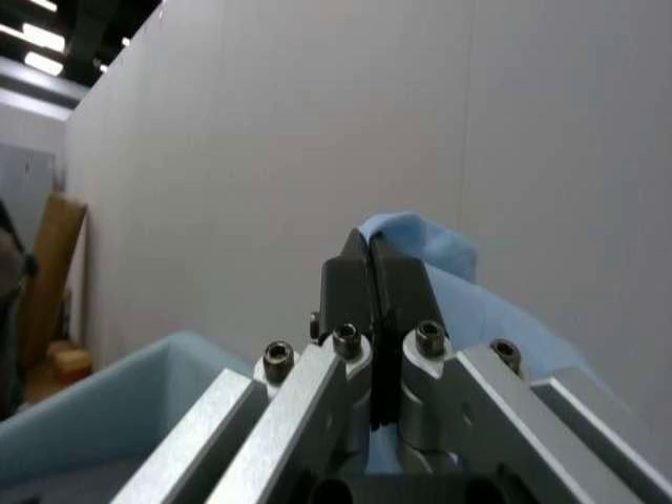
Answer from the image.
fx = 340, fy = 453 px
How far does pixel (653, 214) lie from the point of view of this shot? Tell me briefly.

Roughly 475mm.

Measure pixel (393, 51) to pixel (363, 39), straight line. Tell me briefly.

About 93mm.

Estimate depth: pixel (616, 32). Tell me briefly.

About 502mm from the camera.

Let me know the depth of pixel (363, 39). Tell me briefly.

Pixel (363, 39) sits about 807mm away.

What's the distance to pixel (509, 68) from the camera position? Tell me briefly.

601mm or so.

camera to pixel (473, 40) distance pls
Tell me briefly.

I'd say 643mm.

